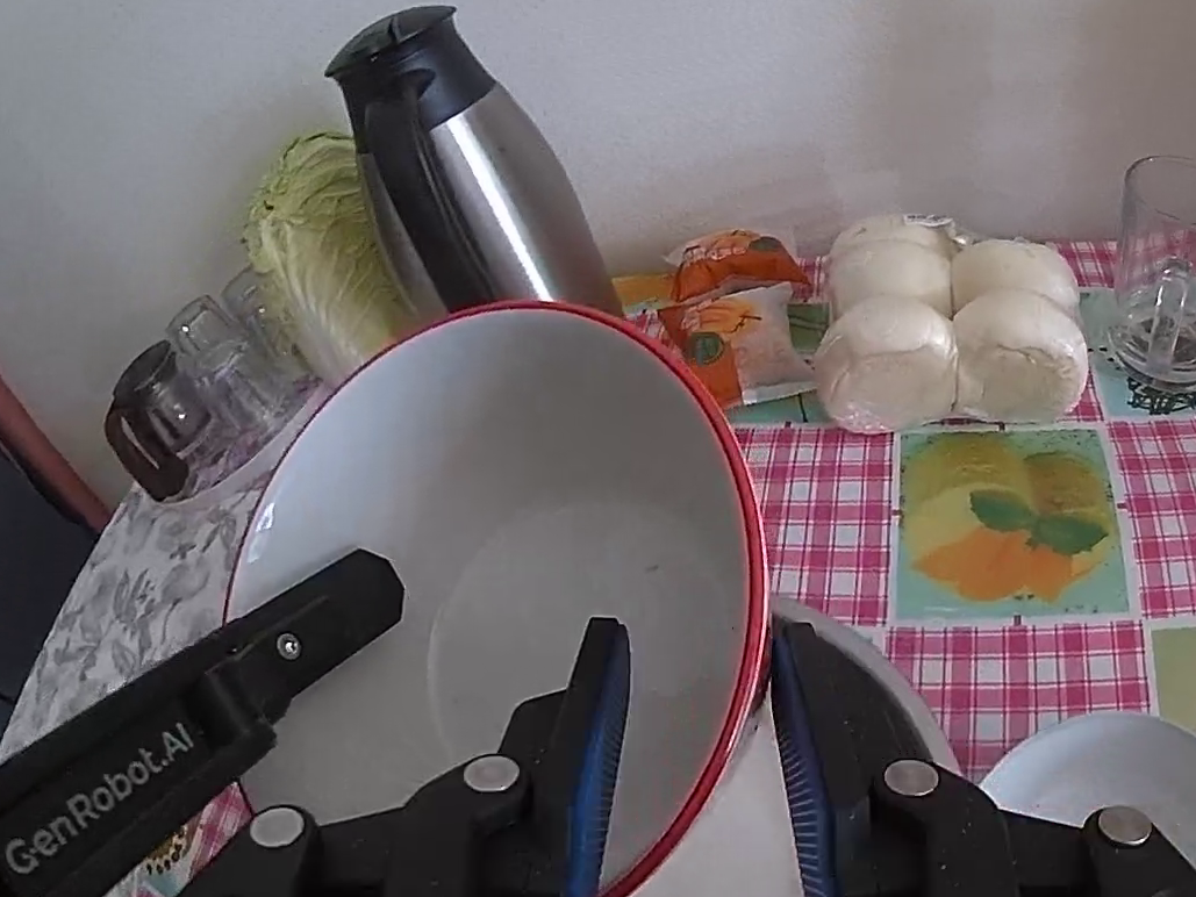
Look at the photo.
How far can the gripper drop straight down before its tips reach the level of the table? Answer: The tips are 7.3 inches up.
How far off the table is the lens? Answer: It's 11.9 inches up.
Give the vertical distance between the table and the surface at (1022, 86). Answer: Its height is 4.1 inches.
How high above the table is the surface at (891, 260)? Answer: Its height is 2.8 inches.
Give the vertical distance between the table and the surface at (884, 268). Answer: Its height is 2.8 inches.
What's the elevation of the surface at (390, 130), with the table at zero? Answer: It's 9.0 inches up.
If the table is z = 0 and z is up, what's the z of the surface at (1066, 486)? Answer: It's 0.0 inches up.
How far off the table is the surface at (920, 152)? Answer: Its height is 2.2 inches.
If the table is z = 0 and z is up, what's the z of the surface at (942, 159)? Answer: Its height is 1.9 inches.
